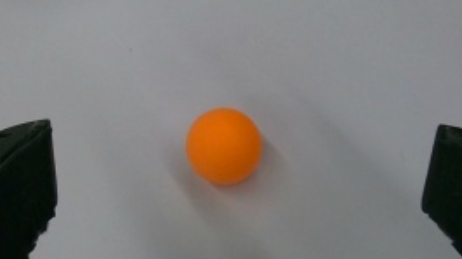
**What width must the gripper clear to close on the ball at (224,146) in centimetres? No need to be exact. Format: JSON**
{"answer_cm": 4}

**I'd like the distance from the camera to the ball at (224,146). Give it in centimetres. No need to be exact. Format: JSON**
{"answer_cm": 18}

